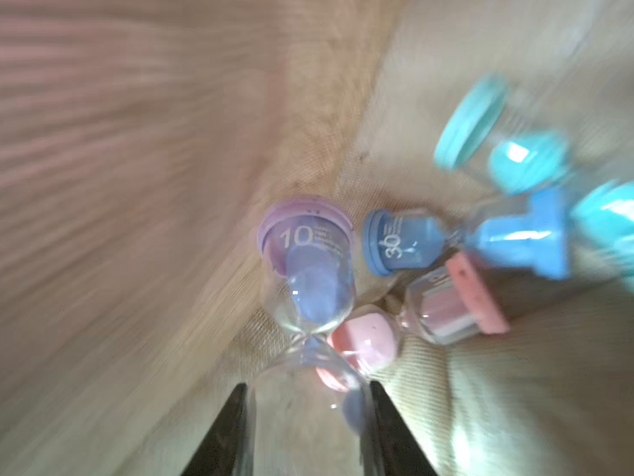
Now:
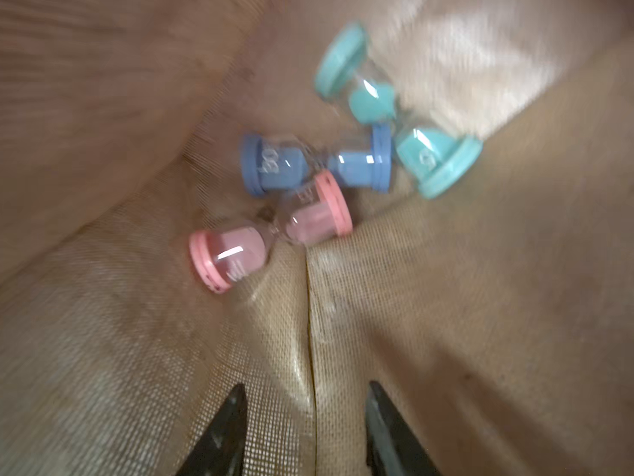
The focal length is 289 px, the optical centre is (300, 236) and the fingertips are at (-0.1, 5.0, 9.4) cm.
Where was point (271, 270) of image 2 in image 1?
[404, 363]
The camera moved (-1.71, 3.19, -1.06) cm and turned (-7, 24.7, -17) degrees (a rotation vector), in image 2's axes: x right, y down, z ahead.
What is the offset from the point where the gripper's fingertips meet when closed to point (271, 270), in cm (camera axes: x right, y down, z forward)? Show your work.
Same point in image 1: (404, 363)
Lens distortion: small, but non-square pixels can throw off triangulation
Depth: about 20.2 cm
Right of the camera: about -2.0 cm
Down from the camera: about 2.2 cm
From the fingertips = (right, down, depth) - fingertips = (-2.0, 2.2, 20.2) - (-0.1, 5.0, 9.4) = (-1.9, -2.8, 10.8) cm
Is that point where the fingertips would close? no
